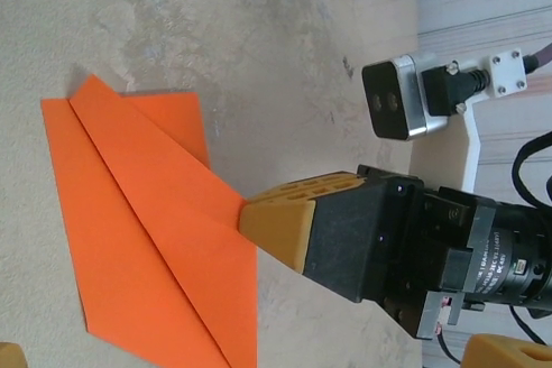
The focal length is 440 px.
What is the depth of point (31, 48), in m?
0.171
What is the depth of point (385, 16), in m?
0.565
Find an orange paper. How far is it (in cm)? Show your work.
Position in the image: (166, 267)
Opposite edges: (73, 261), (236, 227)
Size in pixels = sqrt((236 - 73)^2 + (261 - 227)^2) = 167 px
Real size ≈ 8.2 cm
Distance from the camera = focal length * real size / size in pixels = 440 * 8.2 / 167 = 21.6 cm
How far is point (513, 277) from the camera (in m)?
0.217
